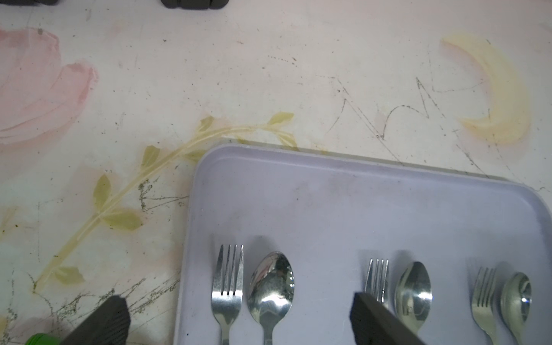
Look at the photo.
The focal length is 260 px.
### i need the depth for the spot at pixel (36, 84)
roughly 7.6 inches

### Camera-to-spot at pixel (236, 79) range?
roughly 10.1 inches

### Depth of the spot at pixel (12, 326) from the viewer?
roughly 6.0 inches

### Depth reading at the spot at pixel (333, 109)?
roughly 11.2 inches

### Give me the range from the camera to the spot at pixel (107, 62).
roughly 8.5 inches

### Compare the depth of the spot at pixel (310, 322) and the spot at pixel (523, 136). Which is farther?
the spot at pixel (523, 136)

